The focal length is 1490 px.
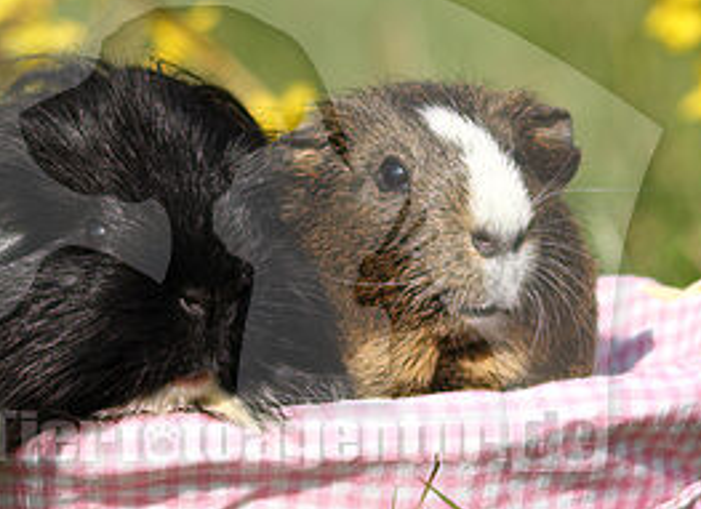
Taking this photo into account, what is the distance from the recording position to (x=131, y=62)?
68.7 inches

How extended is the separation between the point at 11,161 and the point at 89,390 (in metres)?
0.26

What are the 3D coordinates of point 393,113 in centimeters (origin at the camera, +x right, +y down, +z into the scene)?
(5, -16, 170)

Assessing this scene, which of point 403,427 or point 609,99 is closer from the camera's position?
point 403,427

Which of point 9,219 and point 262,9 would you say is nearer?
point 9,219

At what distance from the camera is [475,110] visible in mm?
1746

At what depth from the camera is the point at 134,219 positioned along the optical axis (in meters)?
1.54

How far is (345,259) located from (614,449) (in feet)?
1.17

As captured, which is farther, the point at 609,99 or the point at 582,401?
the point at 609,99

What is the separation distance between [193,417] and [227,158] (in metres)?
0.29

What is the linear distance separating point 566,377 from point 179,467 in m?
0.52

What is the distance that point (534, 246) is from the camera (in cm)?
170

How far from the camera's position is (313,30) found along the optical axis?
1910 millimetres

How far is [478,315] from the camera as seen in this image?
5.53 ft

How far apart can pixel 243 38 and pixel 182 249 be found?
58cm

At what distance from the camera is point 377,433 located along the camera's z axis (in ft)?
5.12

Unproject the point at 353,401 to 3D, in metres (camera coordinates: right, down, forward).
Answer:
(0.00, 0.16, 1.62)

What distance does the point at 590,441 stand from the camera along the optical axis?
1.62 meters

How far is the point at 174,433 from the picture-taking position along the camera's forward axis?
152 cm

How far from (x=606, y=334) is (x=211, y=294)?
82 cm

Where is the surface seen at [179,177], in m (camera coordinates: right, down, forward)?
(-0.18, -0.08, 1.58)
